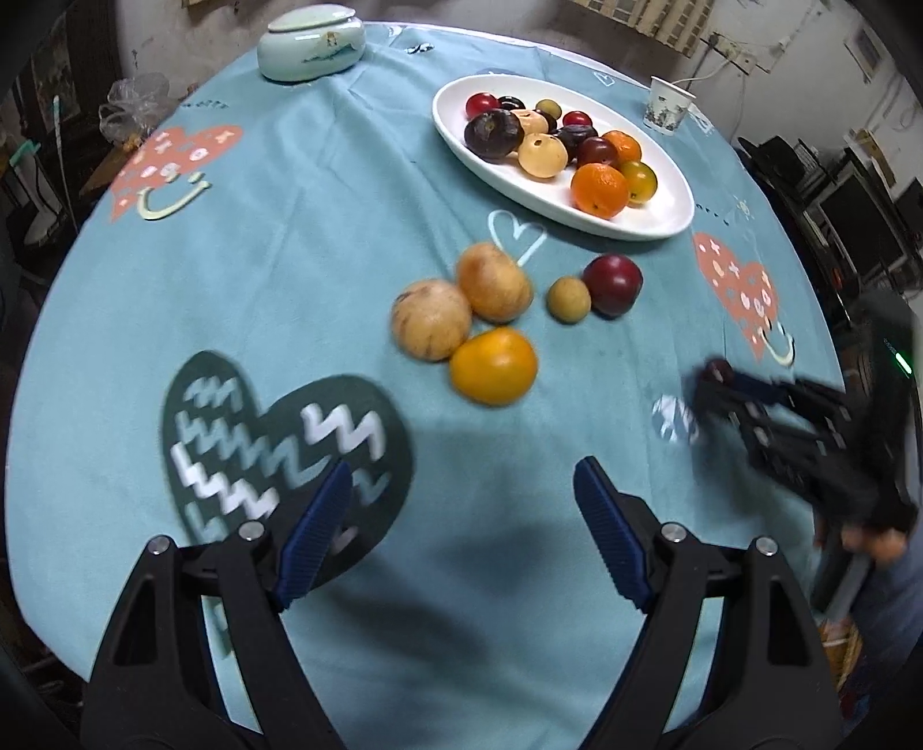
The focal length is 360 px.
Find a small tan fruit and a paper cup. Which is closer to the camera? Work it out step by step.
Small tan fruit: at (569, 299), depth ≈ 19.7 cm
Paper cup: at (666, 105), depth ≈ 33.9 cm
Depths: 19.7 < 33.9
Answer: small tan fruit
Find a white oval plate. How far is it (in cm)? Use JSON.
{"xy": [669, 208], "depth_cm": 26.6}
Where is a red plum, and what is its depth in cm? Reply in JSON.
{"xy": [612, 283], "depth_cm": 19.7}
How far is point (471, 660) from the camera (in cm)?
12.8
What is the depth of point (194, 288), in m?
0.169
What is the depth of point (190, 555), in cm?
6.1
